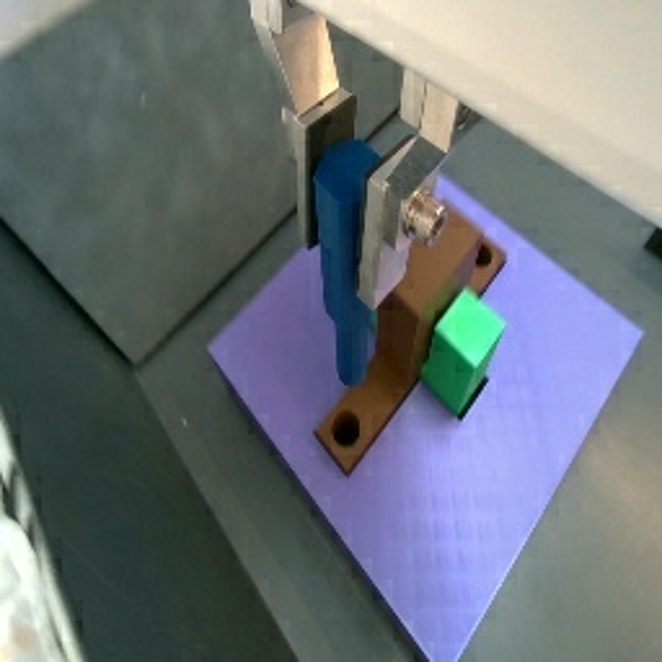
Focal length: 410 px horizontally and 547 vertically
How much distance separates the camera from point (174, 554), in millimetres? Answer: 250 millimetres.
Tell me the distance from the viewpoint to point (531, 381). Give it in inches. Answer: Maybe 11 inches.
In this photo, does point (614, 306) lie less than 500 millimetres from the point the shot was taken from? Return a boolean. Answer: True
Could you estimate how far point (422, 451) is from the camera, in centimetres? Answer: 27 centimetres from the camera.
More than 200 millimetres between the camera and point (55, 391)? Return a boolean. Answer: True
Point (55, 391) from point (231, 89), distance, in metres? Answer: Around 0.26 metres.
